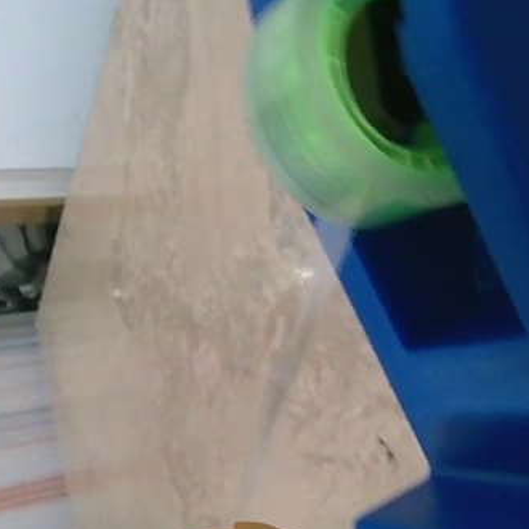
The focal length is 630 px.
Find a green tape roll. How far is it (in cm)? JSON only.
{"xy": [342, 130], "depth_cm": 9.4}
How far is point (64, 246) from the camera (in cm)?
67.7
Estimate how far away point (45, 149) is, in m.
0.683
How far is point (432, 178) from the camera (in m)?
0.097
